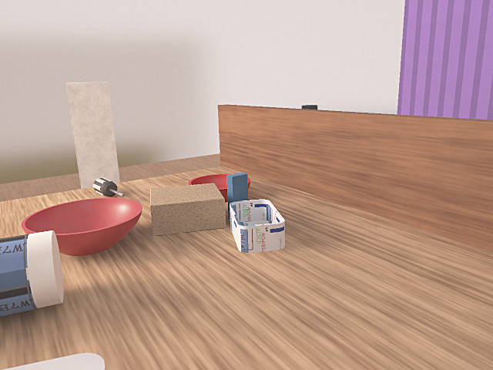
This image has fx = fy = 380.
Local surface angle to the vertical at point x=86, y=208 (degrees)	32 deg
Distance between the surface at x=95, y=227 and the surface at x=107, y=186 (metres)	0.135 m
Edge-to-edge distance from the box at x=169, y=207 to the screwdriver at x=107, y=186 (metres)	0.072 m
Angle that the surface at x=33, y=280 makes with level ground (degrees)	81 deg
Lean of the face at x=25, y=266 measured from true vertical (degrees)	32 deg
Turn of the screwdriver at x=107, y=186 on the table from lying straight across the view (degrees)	49 deg
